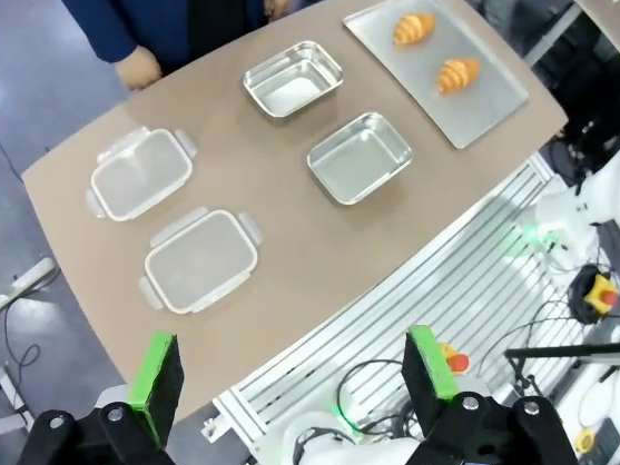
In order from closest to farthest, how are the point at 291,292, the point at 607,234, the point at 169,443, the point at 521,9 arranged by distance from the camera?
the point at 291,292 → the point at 169,443 → the point at 607,234 → the point at 521,9

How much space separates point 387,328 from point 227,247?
0.392 meters

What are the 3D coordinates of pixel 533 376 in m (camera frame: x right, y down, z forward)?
(0.540, 0.345, 0.826)

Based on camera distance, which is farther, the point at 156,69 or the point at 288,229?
the point at 156,69

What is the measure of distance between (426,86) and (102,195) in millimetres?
730

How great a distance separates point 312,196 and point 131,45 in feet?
1.565

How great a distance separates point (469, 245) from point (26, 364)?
1746mm

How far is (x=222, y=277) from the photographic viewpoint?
704 millimetres

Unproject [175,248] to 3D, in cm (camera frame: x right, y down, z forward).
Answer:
(-24.3, 3.0, 70.4)

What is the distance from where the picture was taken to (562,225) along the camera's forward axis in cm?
86.1

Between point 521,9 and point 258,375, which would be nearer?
point 258,375

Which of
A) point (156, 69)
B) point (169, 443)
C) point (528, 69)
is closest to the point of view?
point (156, 69)

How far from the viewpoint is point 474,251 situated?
919 mm

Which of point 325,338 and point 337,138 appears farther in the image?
point 325,338

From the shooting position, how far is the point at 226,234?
2.367 feet

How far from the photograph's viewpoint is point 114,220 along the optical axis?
2.297 feet

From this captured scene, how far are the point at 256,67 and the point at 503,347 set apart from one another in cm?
84.3

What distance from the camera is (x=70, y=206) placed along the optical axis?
69.5 centimetres

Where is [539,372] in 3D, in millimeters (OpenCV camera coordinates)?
(578, 349, 861)

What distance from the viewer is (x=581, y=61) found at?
1964mm

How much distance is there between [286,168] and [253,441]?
0.561 metres

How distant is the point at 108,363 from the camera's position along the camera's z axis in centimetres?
143.5

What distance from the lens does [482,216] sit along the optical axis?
3.097 ft
